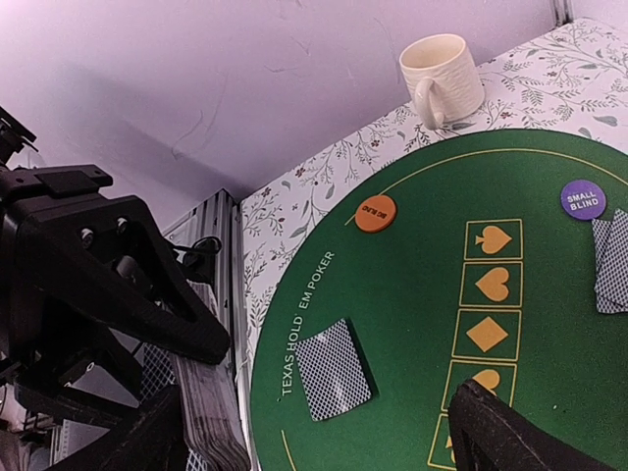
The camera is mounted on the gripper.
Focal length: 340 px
How far does the dark blue disc lie from the point of view of this shot?
Estimated at 24.2 cm.
Give the pixel coordinates of a white mug.
[444, 67]
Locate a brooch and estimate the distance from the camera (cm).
I'd need a view that shows the brooch, and this one doesn't.
